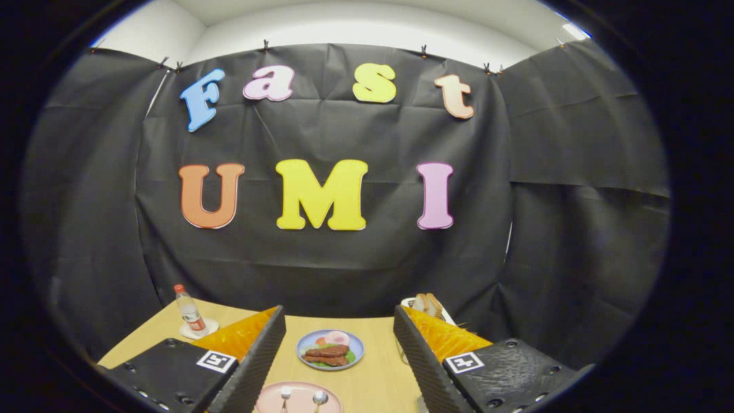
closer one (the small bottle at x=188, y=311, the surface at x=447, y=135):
The small bottle at x=188, y=311
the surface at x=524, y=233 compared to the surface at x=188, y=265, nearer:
The surface at x=188, y=265
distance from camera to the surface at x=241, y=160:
77.0 cm
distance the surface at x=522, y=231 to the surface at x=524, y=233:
1.1 cm
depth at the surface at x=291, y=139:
80.3 cm
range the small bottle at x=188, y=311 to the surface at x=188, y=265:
40.3 cm
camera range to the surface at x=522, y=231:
82.3 cm
